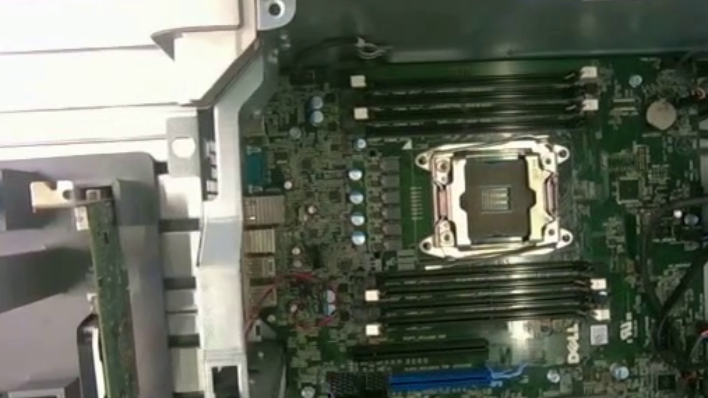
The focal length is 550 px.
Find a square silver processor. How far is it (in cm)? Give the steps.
Pixel: (496, 200)
Edges: (433, 200), (557, 196)
Apparent span = √((557 - 433)² + (200 - 196)²) = 124 px
Actual span ≈ 8.3 cm
Depth = focal length · actual span / apparent span = 550 · 8.3 / 124 = 36.8 cm
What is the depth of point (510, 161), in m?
0.361
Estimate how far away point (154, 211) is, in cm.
37.2
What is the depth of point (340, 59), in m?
0.340
